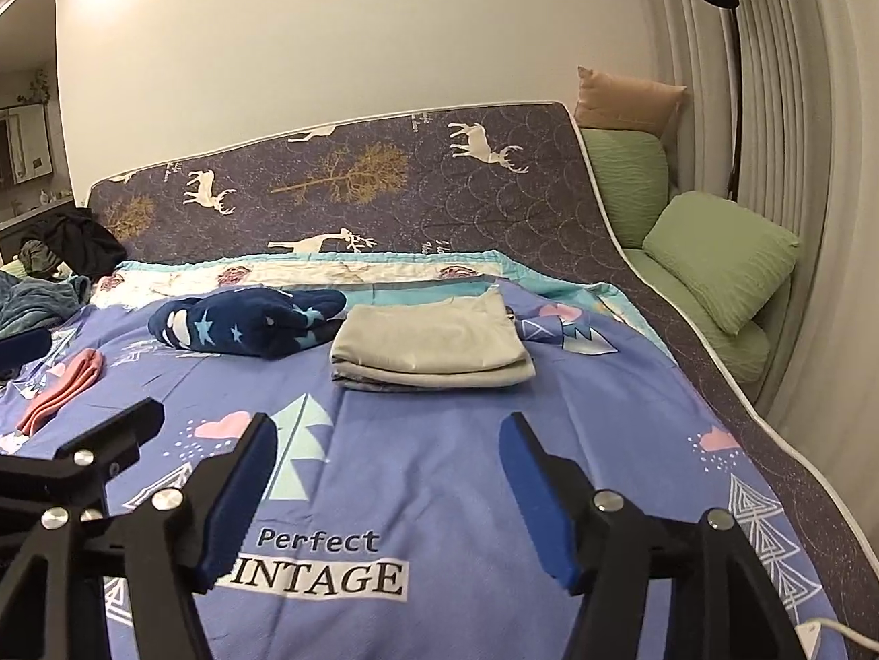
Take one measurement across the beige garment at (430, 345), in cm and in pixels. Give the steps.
Physical size ~ 22.6 cm
Edges: (330, 358), (517, 335)
Size in the image = sqrt((517 - 330)**2 + (358 - 335)**2) = 188 px
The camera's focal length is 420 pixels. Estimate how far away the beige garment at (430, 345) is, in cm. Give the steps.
Distance from the camera = focal length * physical size / size in the image = 420 * 22.6 / 188 = 50.5 cm
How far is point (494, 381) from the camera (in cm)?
44.6
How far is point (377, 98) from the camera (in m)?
1.348
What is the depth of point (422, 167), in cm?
124.6
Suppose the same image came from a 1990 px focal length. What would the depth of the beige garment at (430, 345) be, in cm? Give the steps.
Distance from the camera = focal length * physical size / size in the image = 1990 * 22.6 / 188 = 239.2 cm
